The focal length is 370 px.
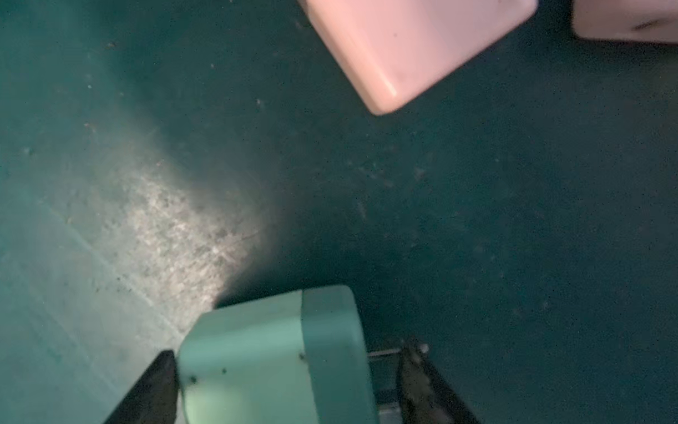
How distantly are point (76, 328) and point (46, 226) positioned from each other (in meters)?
0.033

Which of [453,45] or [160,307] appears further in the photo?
[160,307]

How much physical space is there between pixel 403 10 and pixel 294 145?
4.5 centimetres

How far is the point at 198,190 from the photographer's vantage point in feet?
0.360

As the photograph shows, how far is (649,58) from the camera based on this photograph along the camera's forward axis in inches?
4.38

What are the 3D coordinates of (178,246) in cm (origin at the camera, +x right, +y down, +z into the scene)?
(-5.1, 1.0, 11.2)

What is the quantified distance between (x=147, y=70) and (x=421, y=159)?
86mm

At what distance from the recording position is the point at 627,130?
0.113m

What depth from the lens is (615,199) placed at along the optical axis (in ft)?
0.379

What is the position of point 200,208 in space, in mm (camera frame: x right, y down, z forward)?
(-43, -1, 110)

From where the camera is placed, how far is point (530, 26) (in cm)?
10.8

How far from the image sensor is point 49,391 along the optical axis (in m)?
0.116

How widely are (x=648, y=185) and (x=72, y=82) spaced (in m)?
0.169

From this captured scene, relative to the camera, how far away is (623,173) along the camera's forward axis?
115mm

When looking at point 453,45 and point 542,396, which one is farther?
point 542,396

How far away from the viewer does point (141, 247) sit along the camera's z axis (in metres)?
0.111

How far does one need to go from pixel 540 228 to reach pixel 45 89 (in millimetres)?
154

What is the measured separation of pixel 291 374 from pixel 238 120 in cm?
6.6

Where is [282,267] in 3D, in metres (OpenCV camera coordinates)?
(-0.018, 0.015, 0.114)

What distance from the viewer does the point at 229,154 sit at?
0.357ft
